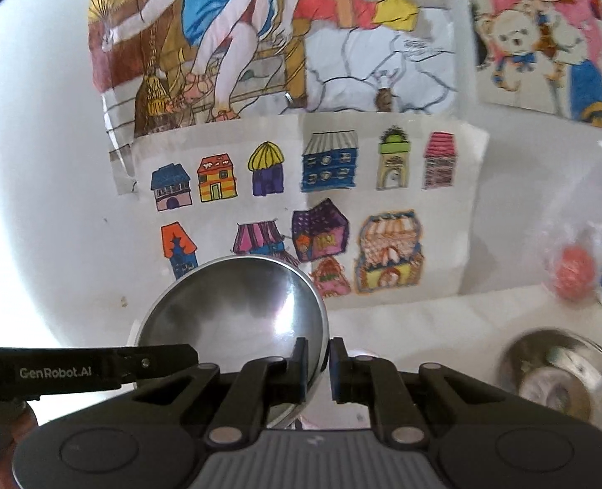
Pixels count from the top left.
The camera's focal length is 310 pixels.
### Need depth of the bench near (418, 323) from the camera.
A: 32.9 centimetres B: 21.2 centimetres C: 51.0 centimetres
A

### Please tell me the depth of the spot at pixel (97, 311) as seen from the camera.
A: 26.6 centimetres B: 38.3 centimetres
B

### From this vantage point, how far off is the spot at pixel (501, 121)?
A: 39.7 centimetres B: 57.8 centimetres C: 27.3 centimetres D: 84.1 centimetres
C

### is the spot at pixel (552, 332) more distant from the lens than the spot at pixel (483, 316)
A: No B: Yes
A

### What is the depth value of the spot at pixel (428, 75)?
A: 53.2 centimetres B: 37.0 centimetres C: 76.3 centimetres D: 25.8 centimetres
D

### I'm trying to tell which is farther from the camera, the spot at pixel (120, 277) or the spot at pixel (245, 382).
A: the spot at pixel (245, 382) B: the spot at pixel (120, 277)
B

